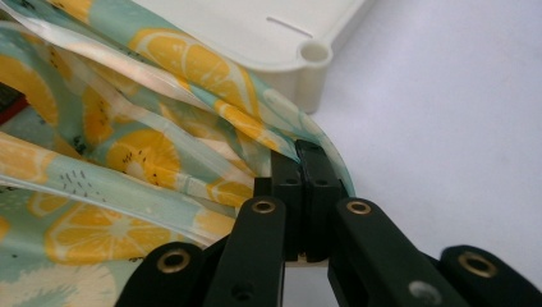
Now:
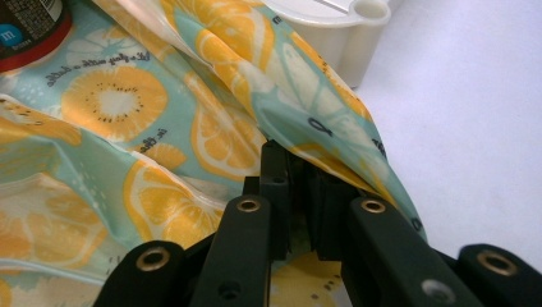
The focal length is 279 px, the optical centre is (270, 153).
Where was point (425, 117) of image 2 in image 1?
[374, 136]
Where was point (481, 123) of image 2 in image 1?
[423, 139]
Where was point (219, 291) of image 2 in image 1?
on the gripper
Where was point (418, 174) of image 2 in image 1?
[365, 190]
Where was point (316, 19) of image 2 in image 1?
[268, 66]
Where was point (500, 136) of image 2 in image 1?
[438, 150]
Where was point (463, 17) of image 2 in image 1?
[416, 33]
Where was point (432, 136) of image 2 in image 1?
[379, 153]
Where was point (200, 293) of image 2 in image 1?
on the gripper
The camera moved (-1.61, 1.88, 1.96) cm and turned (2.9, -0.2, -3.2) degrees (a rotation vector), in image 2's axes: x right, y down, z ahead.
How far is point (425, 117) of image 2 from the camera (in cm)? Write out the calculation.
In image 1: (374, 136)
Lens distortion: small
With the camera's turn undone = (374, 136) rotated by (-2.9, 0.2, 3.2) degrees = (375, 156)
Disparity in x = 375 - 425 = -50 px
Pixels from centre = 375 - 270 = 105 px
Depth = (focal length * move right - pixels from centre * move ahead) / disparity = (279 * (-1.61) - 105 * 1.96) / (-50) = (-449.19 - 205.8) / (-50) = -654.99 / (-50) = 13.1 cm
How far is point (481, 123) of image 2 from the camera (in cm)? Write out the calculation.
In image 1: (423, 139)
Lens distortion: small
With the camera's turn undone = (423, 139) rotated by (-2.9, 0.2, 3.2) degrees = (424, 162)
Disparity in x = 424 - 481 = -57 px
Pixels from centre = 424 - 270 = 154 px
Depth = (focal length * move right - pixels from centre * move ahead) / disparity = (279 * (-1.61) - 154 * 1.96) / (-57) = (-449.19 - 301.84) / (-57) = -751.03 / (-57) = 13.2 cm
